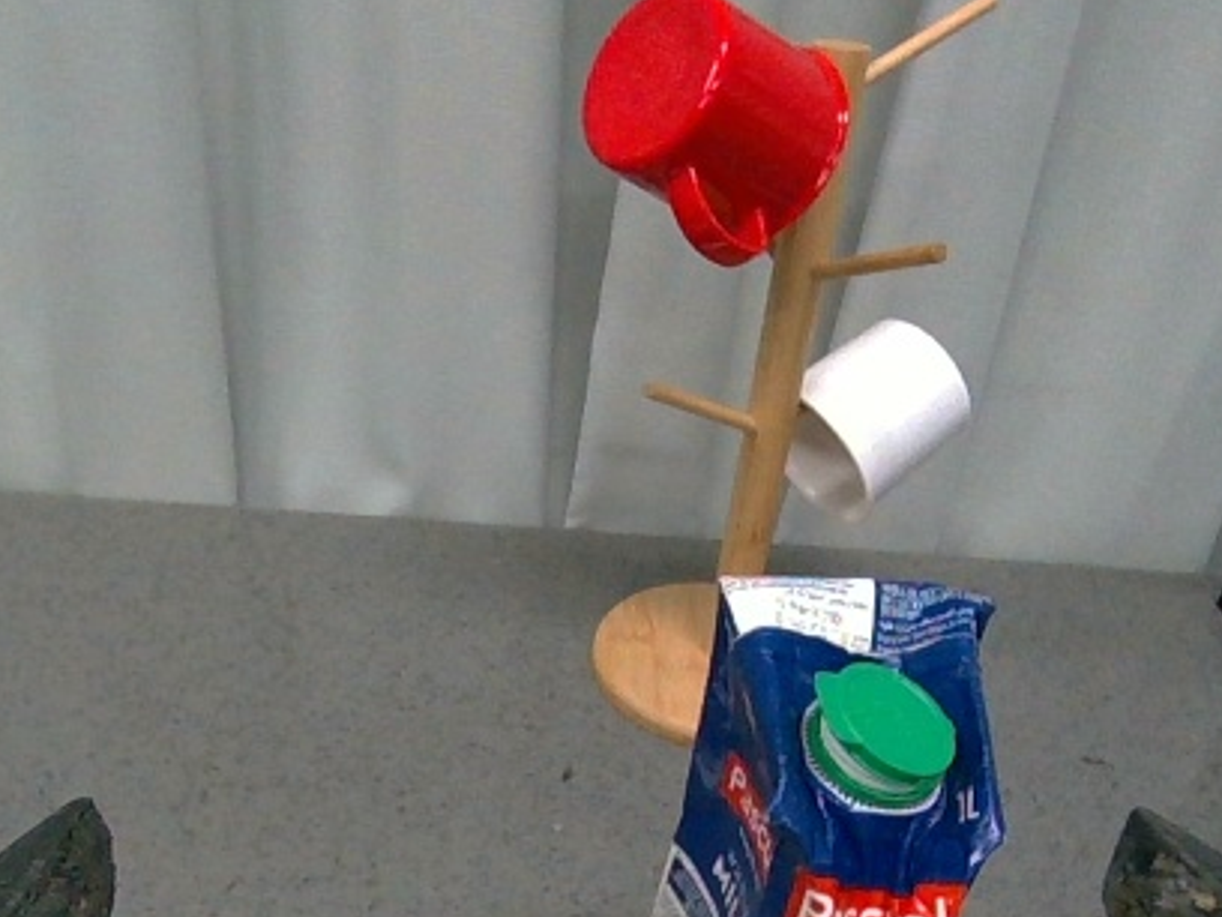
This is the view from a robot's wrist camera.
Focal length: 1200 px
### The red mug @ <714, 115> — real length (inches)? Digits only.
3.6

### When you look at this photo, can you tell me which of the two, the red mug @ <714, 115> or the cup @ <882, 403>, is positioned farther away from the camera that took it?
cup

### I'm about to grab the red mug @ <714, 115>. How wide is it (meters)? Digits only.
0.065

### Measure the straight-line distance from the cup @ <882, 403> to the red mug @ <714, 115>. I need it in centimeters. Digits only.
16.9

